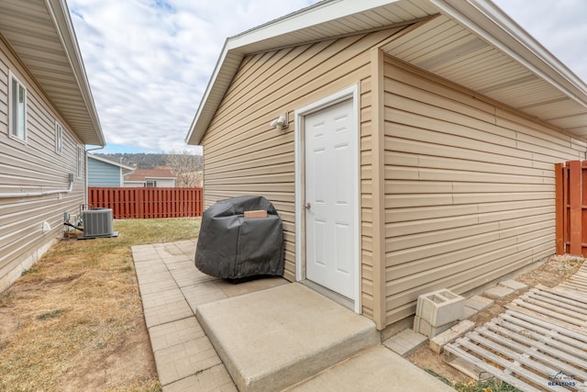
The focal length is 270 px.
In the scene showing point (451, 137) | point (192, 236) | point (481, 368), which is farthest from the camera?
point (192, 236)

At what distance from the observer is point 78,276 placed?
3883 millimetres

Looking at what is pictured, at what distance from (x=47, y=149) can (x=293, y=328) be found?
257 inches

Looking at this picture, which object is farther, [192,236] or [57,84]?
[192,236]

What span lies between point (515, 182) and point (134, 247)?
23.0ft

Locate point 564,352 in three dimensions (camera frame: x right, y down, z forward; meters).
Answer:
(2.10, 1.21, 2.06)

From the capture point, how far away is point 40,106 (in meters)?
5.20

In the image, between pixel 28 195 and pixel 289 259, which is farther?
pixel 28 195

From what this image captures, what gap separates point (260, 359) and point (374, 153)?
5.72 feet

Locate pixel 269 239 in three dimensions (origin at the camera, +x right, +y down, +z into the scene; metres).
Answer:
(-0.31, 0.55, 3.41)

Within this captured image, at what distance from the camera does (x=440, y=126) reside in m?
2.78

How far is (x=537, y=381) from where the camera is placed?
5.51 ft

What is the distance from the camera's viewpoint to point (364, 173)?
236 centimetres

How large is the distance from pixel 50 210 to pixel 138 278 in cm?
398

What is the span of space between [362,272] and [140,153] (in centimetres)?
4049

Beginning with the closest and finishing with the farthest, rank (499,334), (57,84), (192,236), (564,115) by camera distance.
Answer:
(499,334) < (564,115) < (57,84) < (192,236)

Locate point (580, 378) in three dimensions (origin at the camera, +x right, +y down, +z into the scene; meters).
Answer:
(1.88, 1.20, 1.75)

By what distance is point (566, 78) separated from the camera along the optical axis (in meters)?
3.05

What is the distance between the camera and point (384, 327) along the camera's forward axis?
7.33 feet

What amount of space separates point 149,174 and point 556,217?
30497mm

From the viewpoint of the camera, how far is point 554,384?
168cm

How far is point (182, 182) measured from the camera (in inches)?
1169

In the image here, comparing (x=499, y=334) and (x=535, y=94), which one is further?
(x=535, y=94)
